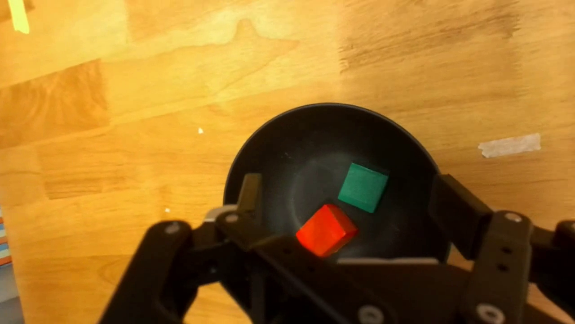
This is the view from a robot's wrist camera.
### Farther one, the spot at (323, 129) or the spot at (320, 273)?
The spot at (323, 129) is further away.

### Between the spot at (51, 182) and the spot at (342, 247), which is further from where the shot was taken?
Looks like the spot at (51, 182).

### Find the depth of the spot at (332, 154). Measure in mm.
Close to 293 mm.

### Say the depth of the spot at (201, 309). Measure in mm.
Approximately 365 mm.

